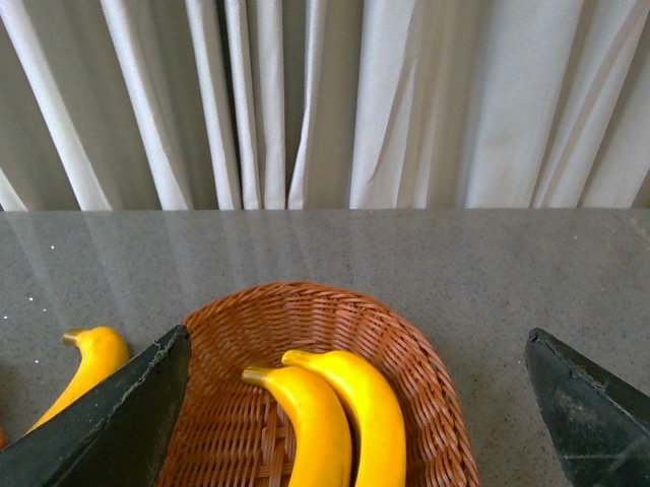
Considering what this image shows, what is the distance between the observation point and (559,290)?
1.566ft

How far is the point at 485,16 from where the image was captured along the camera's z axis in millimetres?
499

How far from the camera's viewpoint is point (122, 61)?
1.774 feet

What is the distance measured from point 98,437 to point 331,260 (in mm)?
479

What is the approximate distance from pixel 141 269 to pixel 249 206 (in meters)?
0.205

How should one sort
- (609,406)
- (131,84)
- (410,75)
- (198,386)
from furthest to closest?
(131,84) → (410,75) → (198,386) → (609,406)

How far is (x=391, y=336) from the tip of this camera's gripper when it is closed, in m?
0.258

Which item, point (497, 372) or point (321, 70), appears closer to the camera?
point (497, 372)

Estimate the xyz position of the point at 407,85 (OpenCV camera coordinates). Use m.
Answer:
(0.106, -0.209, 0.517)

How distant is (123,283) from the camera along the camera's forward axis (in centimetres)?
50.7

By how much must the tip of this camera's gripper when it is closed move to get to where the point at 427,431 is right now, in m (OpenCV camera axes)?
(0.064, 0.107, 0.183)

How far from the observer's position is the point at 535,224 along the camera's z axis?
60.9 centimetres

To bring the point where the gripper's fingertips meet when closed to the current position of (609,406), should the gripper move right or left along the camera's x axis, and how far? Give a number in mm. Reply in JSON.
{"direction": "right", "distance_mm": 44}

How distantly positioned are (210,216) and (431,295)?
1.223ft

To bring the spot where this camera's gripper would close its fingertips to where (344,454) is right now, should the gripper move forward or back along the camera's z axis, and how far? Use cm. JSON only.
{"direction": "forward", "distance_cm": 16.6}

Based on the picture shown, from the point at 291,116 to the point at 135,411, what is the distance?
560 millimetres

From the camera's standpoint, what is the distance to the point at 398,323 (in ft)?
1.125

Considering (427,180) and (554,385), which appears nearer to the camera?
(554,385)

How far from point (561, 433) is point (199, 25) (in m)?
0.574

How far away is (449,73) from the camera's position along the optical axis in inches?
21.05

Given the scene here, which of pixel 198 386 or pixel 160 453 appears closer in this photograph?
pixel 160 453

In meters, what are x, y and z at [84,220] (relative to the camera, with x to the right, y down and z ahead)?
(-0.387, -0.045, 0.647)

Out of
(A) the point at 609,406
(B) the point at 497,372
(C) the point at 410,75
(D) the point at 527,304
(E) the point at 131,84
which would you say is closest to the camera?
(A) the point at 609,406

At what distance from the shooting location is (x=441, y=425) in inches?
10.73

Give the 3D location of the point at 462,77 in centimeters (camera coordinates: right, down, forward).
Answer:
(18.7, -23.2, 54.6)

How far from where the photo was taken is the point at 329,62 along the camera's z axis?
1.758ft

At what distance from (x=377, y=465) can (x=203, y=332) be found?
0.185 meters
